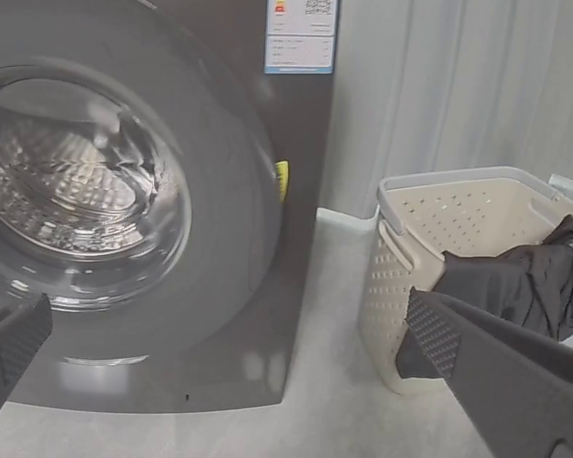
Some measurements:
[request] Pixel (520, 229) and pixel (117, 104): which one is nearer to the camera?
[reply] Pixel (117, 104).
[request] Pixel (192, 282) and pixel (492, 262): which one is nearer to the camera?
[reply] Pixel (192, 282).
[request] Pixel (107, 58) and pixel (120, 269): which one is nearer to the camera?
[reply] Pixel (107, 58).
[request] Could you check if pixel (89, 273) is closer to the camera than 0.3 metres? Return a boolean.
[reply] False
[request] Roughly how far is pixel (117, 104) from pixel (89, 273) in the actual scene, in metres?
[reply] 0.26 metres.
